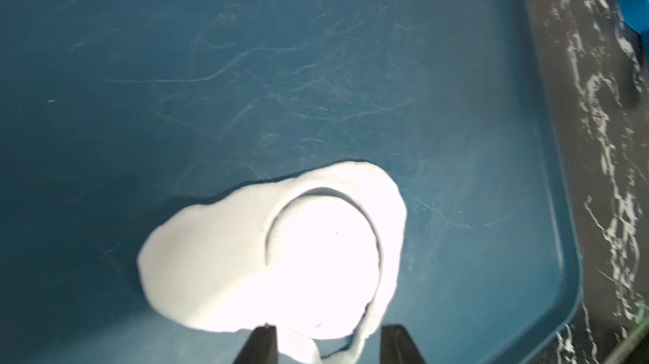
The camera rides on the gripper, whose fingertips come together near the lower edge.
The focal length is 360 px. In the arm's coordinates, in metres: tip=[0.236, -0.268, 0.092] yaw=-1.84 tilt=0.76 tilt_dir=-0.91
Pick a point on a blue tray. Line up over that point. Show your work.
Blue tray: at (99, 54)
Going straight down, the gripper lands at: (253, 283)
Offset right in the picture ≈ -0.062 m
Offset up in the picture ≈ 0.088 m
Picture right, in the arm's axes = (cos(yaw), sin(yaw)) = (cos(-1.84), sin(-1.84)) = (-0.266, -0.964)
Picture up, in the arm's axes = (-sin(yaw), cos(yaw)) = (0.964, -0.266)
Move = offset right × picture right + offset up × picture up = -0.062 × (-0.266, -0.964) + 0.088 × (0.964, -0.266) = (0.101, 0.036) m
New position = tip + move = (0.236, -0.268) + (0.101, 0.036) = (0.337, -0.232) m
Distance to move = √(0.101² + 0.036²) = 0.107 m
Already lined up (within 0.02 m)? 0.107 ≥ 0.02, so no
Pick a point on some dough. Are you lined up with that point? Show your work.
Dough: at (285, 256)
Going straight down, the gripper lands at: (253, 283)
Offset right in the picture ≈ 0.015 m
Offset up in the picture ≈ 0.009 m
Picture right, in the arm's axes = (cos(yaw), sin(yaw)) = (cos(-1.84), sin(-1.84)) = (-0.266, -0.964)
Picture up, in the arm's axes = (-sin(yaw), cos(yaw)) = (0.964, -0.266)
Move = offset right × picture right + offset up × picture up = 0.015 × (-0.266, -0.964) + 0.009 × (0.964, -0.266) = (0.005, -0.017) m
New position = tip + move = (0.236, -0.268) + (0.005, -0.017) = (0.241, -0.285) m
Distance to move = √(0.005² + (-0.017)²) = 0.018 m
Lined up (within 0.02 m)? 0.018 < 0.02, so yes
